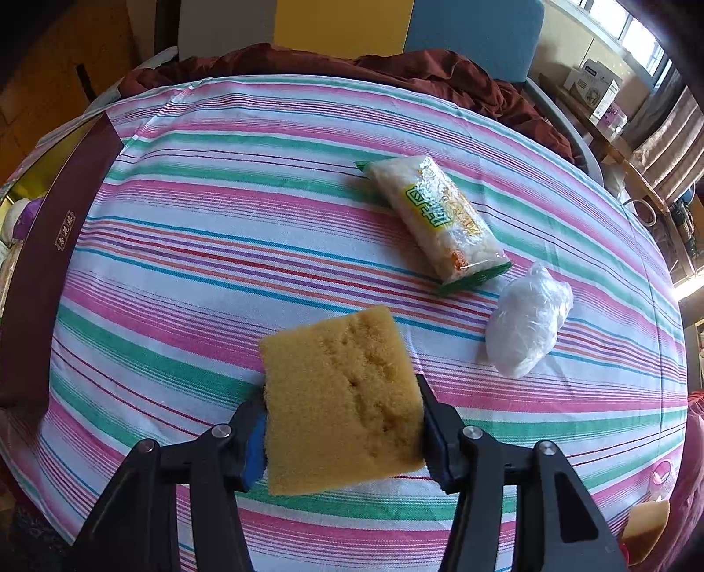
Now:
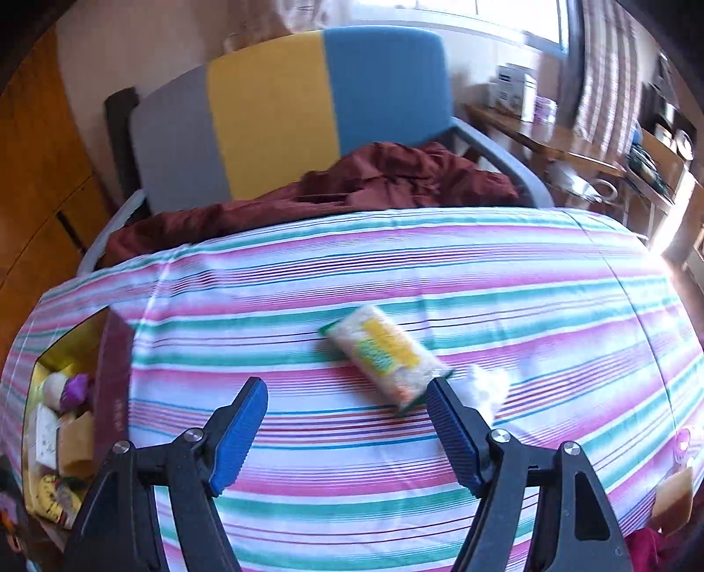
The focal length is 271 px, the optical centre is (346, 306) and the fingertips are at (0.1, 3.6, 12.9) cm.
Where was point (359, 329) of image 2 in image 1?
[409, 172]
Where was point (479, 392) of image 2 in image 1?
[549, 292]
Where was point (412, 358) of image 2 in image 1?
[470, 225]
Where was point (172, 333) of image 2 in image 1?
[165, 145]
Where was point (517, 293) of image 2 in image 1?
[571, 232]
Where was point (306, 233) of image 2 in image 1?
[357, 87]
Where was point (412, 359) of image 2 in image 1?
[470, 226]
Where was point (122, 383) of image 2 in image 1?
[84, 200]
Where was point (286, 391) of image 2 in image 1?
[291, 219]
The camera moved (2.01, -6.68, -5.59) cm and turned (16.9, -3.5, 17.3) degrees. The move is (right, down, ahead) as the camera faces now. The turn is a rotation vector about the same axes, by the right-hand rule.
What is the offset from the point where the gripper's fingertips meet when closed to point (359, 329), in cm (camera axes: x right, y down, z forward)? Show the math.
Same point in image 1: (409, 172)
Lens distortion: too large to triangulate
Depth ≈ 22.7 cm
Right of the camera = (x − centre x) × depth / focal length = (359 − 346) × 22.7 / 271 = 1.1 cm
Down from the camera = (y − centre y) × depth / focal length = (329 − 306) × 22.7 / 271 = 1.9 cm
Offset = (right, down, depth) − fingertips = (1.1, 1.9, 22.7) − (0.1, 3.6, 12.9) = (1.0, -1.7, 9.8) cm
Is that point where the fingertips would close? no
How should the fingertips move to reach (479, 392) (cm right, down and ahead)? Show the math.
Same point in image 1: (549, 292)
Lens distortion: too large to triangulate
Depth ≈ 16.5 cm
Right of the camera ≈ 9.2 cm
Down from the camera ≈ 6.0 cm
Offset = (right, down, depth) − fingertips = (9.2, 6.0, 16.5) − (0.1, 3.6, 12.9) = (9.1, 2.4, 3.6) cm
Is that point where the fingertips would close? no
